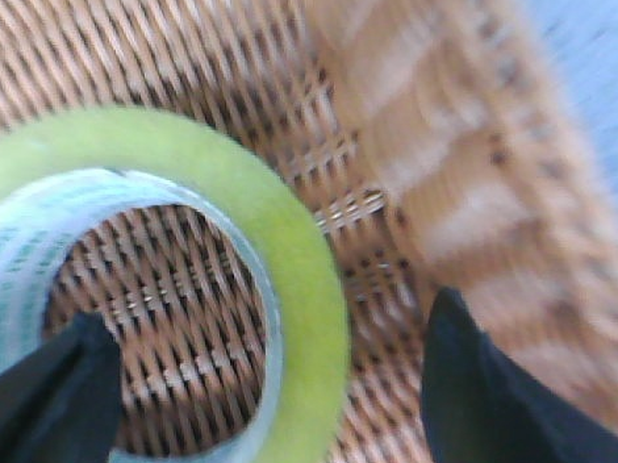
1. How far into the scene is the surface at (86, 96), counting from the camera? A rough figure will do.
21 cm.
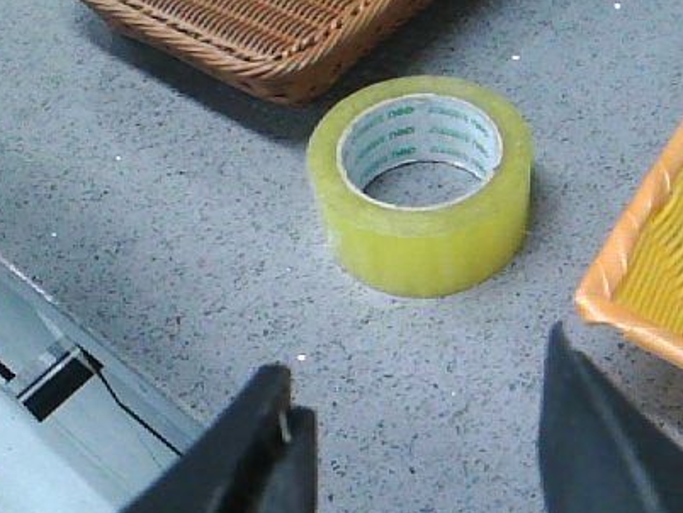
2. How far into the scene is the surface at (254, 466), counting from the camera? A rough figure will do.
9 cm.
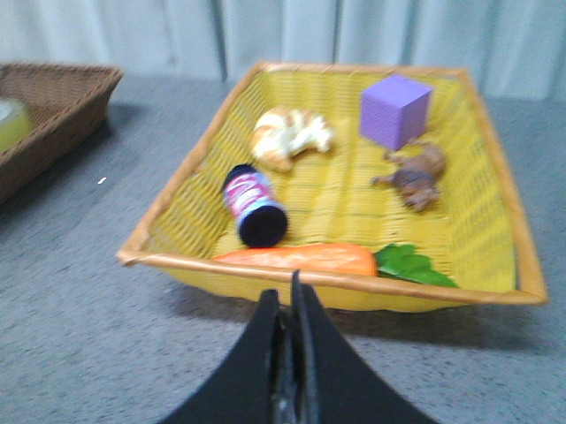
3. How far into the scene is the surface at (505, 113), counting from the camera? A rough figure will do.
64 cm.
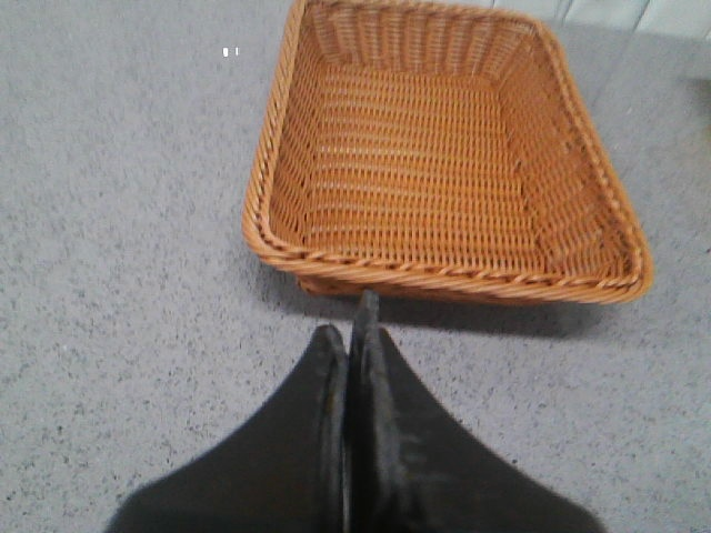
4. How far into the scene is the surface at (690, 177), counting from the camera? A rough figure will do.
50 cm.
